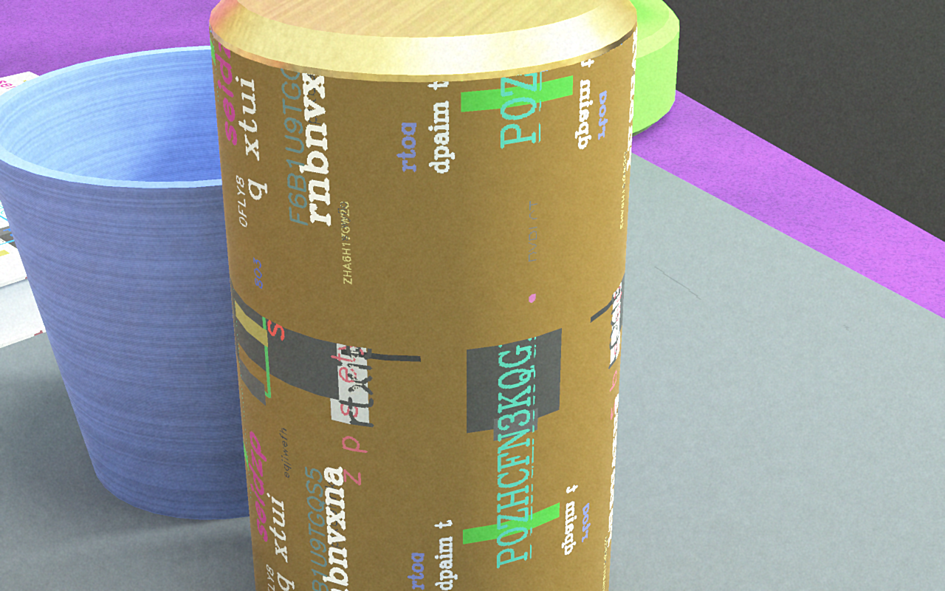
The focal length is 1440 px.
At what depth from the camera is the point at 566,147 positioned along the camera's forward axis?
0.680ft

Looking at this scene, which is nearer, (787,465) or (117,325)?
(117,325)

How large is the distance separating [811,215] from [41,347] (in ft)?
0.77

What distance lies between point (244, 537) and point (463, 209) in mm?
123

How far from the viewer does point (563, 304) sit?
0.22m

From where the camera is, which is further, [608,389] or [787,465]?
[787,465]

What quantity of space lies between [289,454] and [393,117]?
2.47 inches

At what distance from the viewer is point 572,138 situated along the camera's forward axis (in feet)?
0.68

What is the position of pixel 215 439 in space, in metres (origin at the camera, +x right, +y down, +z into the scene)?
(-0.052, 0.029, 0.292)

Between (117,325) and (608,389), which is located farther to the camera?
(117,325)

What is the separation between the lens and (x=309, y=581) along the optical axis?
9.45 inches

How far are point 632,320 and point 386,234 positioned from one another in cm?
19.1

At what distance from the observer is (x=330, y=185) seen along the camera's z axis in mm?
204

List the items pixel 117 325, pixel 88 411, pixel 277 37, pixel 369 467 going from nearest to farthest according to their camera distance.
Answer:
pixel 277 37
pixel 369 467
pixel 117 325
pixel 88 411

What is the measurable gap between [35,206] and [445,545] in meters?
0.10

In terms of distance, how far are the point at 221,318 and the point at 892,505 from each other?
0.485 ft

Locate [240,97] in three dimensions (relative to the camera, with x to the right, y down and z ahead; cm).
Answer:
(-3.4, -2.9, 21.0)

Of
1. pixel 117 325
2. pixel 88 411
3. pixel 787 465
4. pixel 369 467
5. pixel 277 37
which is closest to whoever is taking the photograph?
pixel 277 37

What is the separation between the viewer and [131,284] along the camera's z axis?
0.27 m

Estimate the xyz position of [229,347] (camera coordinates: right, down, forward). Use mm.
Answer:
(-47, 10, 280)

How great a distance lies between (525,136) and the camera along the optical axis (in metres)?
0.20

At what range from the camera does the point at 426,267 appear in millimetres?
207

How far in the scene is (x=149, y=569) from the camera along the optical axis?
29.0 cm
